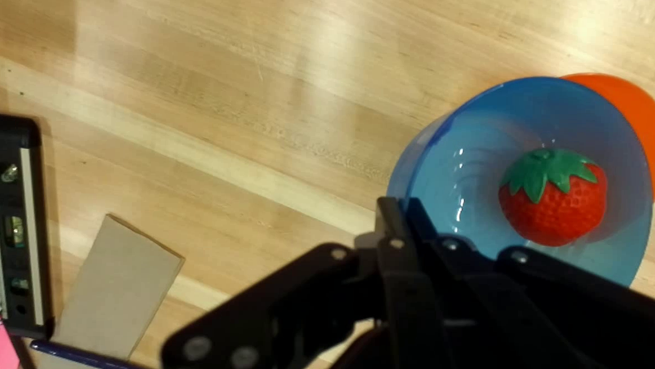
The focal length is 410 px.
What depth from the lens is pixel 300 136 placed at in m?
0.34

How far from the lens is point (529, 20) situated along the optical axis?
296 mm

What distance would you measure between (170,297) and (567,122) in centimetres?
37.1

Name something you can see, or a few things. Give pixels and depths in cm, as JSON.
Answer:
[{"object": "pen", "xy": [97, 360], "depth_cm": 42.5}, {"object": "red toy strawberry", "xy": [553, 209], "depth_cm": 18.5}, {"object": "translucent blue bowl", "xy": [472, 141], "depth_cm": 20.0}, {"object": "orange bowl", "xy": [650, 125], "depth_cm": 30.0}, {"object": "level", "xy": [14, 225], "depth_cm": 37.7}]

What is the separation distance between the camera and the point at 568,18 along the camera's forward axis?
0.29 meters

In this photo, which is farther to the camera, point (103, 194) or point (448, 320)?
point (103, 194)

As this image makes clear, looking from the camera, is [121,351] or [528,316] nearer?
[528,316]

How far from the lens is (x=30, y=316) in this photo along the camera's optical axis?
405mm

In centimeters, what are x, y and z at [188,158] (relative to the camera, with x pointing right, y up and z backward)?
(-12.1, 2.3, -35.5)

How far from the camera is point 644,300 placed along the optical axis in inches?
3.98

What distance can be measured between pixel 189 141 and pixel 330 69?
0.14 m

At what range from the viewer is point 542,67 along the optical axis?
0.998 feet

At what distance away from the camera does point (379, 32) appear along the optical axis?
30.9cm

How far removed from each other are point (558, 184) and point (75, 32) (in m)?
0.37

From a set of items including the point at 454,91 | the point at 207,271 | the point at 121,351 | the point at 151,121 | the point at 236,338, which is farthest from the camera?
the point at 121,351

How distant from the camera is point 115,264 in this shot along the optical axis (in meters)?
0.40

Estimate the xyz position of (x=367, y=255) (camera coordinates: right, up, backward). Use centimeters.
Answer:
(1.2, -2.2, -12.8)

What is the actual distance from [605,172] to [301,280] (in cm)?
15.6
